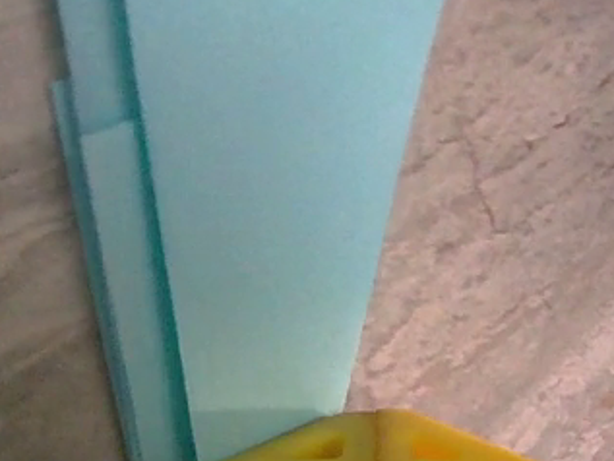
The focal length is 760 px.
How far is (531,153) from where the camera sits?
10.7 centimetres

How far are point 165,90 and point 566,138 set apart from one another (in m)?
0.068

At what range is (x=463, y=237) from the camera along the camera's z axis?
104 mm

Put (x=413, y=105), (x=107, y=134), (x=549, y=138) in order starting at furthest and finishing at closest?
1. (x=549, y=138)
2. (x=413, y=105)
3. (x=107, y=134)

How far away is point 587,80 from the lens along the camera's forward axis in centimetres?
10.9

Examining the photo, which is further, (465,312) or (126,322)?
(465,312)

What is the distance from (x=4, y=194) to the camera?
0.207ft

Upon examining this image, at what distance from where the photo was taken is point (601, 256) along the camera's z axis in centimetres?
13.1

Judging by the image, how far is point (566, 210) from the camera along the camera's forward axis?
4.64 inches

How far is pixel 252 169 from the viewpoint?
0.244 ft

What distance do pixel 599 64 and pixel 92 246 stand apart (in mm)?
79

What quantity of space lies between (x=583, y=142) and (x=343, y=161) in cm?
5.1

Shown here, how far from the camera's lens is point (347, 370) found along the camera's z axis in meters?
0.095

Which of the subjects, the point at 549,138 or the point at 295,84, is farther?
the point at 549,138

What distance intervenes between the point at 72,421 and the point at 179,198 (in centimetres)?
2.4

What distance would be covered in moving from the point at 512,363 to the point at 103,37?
0.088 metres

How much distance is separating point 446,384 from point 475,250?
0.021 m

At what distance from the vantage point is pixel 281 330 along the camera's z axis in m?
0.085

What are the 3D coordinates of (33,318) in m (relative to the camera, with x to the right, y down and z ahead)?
(-0.024, 0.008, 0.069)

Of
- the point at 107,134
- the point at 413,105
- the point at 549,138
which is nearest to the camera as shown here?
the point at 107,134

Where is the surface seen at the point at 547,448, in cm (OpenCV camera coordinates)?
(4.5, 4.1, 14.2)

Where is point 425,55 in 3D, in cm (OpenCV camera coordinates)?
(1.3, -2.0, 8.4)

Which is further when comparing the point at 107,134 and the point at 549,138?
the point at 549,138
